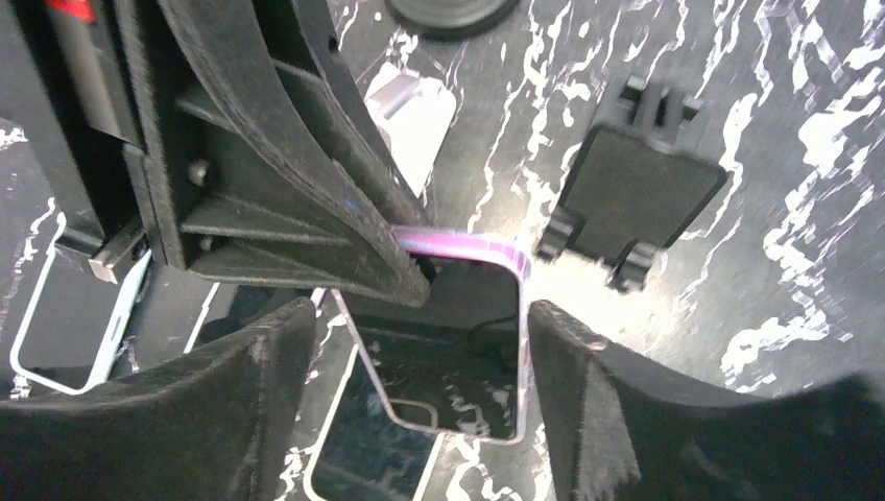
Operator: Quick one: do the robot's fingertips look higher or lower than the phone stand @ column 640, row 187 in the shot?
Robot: In the shot, the robot's fingertips appear lower than the phone stand @ column 640, row 187.
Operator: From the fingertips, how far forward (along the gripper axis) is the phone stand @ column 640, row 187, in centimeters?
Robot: 9.5 cm or so.
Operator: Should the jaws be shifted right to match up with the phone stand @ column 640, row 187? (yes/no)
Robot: Yes.
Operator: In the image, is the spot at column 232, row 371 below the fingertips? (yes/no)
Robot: Yes.
